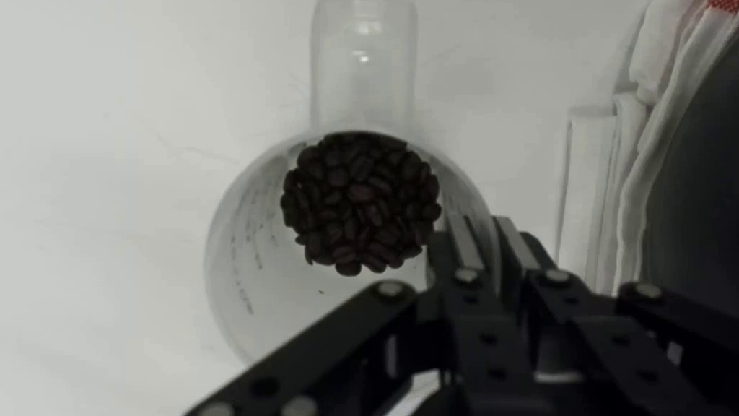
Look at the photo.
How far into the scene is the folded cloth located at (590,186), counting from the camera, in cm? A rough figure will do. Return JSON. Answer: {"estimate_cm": 22}
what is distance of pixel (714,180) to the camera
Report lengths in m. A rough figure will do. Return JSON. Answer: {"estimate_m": 0.15}
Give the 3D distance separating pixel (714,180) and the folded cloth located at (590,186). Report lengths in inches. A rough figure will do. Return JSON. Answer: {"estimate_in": 3}
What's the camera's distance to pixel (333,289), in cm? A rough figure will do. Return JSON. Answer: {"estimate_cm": 23}
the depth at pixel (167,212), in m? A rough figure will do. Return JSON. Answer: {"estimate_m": 0.23}
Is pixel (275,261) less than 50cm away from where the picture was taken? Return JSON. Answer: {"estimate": true}
